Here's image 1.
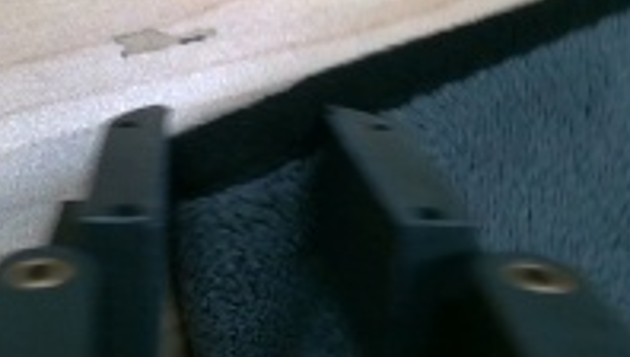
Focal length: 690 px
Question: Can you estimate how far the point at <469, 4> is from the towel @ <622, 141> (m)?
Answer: ~0.043 m

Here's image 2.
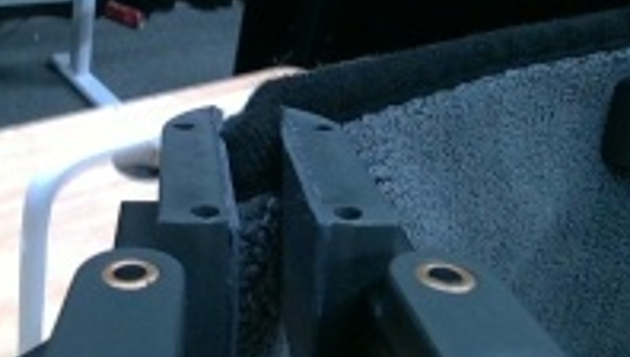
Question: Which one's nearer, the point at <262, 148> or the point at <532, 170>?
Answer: Should be the point at <262, 148>.

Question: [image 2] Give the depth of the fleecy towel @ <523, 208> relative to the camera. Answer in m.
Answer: It's 0.176 m away.

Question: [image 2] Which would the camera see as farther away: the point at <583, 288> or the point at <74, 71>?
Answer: I think the point at <74, 71>.

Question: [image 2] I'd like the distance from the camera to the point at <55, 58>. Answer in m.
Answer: It's about 1.902 m away.

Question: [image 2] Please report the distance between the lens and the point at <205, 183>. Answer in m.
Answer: I'd say 0.081 m.

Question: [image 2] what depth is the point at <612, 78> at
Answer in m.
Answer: The depth is 0.189 m.

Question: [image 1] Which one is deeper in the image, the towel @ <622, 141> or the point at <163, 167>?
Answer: That's the towel @ <622, 141>.

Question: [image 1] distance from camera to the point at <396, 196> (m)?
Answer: About 0.082 m from the camera.

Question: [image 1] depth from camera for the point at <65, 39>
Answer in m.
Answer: Maybe 0.116 m.

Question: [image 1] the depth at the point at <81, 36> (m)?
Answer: Close to 0.117 m.

